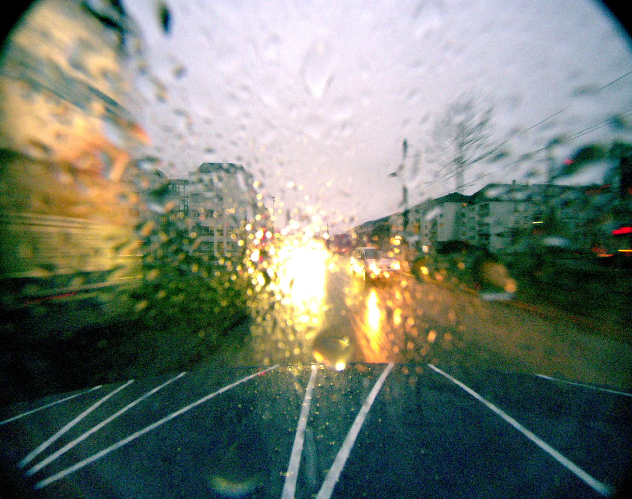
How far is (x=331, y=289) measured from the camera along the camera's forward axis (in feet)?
30.5

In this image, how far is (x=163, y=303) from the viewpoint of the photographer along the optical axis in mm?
5912

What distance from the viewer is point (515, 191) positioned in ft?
203

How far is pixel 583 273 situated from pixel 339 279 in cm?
1293

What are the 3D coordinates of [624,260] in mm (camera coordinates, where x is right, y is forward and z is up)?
(2566, 1857, -70)

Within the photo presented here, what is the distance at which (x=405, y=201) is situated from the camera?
46.8 feet

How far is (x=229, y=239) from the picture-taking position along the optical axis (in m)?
50.1

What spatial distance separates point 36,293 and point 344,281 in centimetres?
1033

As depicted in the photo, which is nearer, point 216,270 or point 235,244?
point 216,270

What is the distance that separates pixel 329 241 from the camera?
5347 centimetres

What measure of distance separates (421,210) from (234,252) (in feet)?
205

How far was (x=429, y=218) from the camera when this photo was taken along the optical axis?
70.3 metres

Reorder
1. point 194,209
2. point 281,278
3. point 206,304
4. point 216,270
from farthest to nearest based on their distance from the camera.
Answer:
point 194,209 → point 216,270 → point 281,278 → point 206,304

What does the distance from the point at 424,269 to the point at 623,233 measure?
3619 cm

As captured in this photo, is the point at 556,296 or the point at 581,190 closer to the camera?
the point at 556,296

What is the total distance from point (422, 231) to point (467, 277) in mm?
69772

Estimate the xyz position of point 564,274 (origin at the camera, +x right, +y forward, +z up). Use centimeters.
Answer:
(1320, 1186, -123)

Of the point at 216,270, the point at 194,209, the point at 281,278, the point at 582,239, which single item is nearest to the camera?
the point at 281,278

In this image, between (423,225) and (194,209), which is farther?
(423,225)

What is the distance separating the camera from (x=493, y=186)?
62887 mm

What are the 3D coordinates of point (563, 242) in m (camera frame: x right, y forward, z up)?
(67.07, 60.46, 2.62)

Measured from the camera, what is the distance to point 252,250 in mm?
53885

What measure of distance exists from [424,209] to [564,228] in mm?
35198
